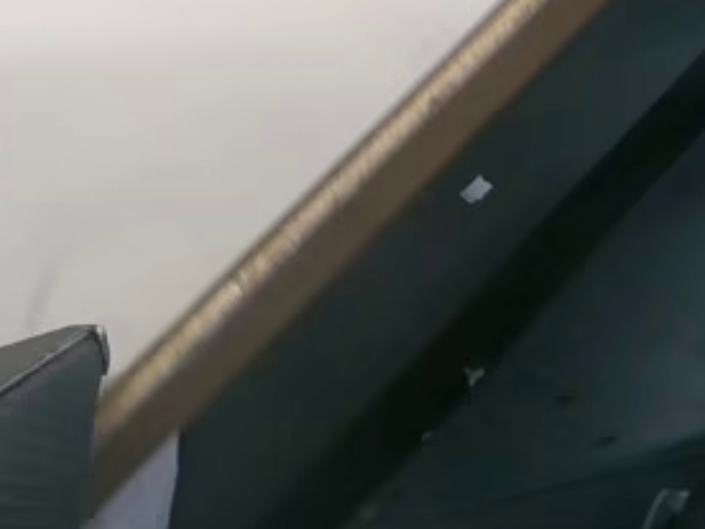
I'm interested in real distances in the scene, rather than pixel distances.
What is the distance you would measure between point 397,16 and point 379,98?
0.042 feet

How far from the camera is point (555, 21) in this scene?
0.14 meters

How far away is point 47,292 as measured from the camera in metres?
0.12

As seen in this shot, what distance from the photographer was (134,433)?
0.11 metres

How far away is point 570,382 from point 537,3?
724mm

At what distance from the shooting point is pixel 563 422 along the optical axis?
32.21 inches

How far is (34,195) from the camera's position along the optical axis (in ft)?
0.40

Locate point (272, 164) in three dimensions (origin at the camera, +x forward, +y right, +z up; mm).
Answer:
(122, -10, 12)

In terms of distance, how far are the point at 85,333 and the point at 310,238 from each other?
0.106 ft

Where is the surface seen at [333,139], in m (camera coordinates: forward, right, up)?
(0.123, -0.002, 0.015)

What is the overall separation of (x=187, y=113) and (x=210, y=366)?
3.3 cm

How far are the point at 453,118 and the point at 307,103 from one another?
19 millimetres

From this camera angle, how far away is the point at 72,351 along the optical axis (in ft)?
0.30

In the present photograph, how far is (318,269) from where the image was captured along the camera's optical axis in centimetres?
12.3

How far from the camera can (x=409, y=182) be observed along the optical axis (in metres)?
0.13

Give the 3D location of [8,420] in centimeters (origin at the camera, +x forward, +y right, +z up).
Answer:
(7.5, -2.6, -1.2)

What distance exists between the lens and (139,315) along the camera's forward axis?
11.5cm
